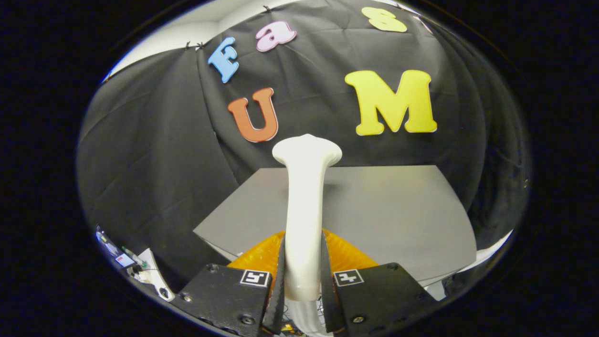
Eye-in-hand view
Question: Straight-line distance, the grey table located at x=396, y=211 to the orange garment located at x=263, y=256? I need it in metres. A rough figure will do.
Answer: 0.23 metres

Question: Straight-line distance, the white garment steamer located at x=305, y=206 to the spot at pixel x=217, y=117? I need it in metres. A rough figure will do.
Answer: 0.79 metres

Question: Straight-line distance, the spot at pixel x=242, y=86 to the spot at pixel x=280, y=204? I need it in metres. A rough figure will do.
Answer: 0.66 metres

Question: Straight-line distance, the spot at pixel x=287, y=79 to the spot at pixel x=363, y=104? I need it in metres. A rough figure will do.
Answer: 0.34 metres

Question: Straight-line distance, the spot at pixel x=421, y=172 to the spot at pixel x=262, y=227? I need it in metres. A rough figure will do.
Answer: 0.38 metres

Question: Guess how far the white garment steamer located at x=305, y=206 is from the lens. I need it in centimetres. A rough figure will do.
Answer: 13 centimetres

